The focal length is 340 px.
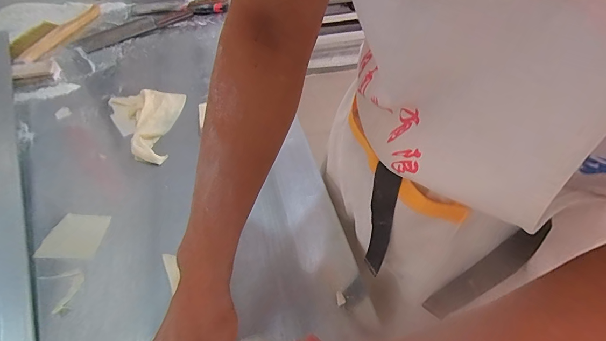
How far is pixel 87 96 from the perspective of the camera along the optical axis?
2.570 ft

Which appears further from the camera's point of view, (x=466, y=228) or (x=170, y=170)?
(x=170, y=170)

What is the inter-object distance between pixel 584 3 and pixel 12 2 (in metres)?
1.50

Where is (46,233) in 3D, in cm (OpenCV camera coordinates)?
(-40.9, 10.0, 53.8)

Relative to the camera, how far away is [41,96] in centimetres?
76.4

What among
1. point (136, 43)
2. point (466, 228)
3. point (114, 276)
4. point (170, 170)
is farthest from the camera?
point (136, 43)

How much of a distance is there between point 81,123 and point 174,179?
0.943 feet

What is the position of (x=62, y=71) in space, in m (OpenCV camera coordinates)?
(-0.607, -0.250, 0.850)

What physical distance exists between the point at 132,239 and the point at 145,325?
0.447 ft

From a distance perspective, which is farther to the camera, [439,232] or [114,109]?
[114,109]

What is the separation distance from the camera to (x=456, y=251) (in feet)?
1.26

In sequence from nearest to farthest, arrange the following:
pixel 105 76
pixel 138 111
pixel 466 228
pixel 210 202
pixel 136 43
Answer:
pixel 210 202 → pixel 466 228 → pixel 138 111 → pixel 105 76 → pixel 136 43

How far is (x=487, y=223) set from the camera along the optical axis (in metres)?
0.34

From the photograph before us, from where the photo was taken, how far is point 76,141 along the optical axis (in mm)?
685

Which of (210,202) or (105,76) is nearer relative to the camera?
(210,202)

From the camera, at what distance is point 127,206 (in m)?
0.57

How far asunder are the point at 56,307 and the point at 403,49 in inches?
20.75

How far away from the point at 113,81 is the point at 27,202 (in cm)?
37.2

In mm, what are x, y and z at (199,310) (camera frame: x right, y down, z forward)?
(-87, 118, 286)

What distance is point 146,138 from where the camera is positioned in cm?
66.7

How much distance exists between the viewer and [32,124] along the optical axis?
0.69m

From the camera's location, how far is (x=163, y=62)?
2.986 feet

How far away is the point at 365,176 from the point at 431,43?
0.27 metres
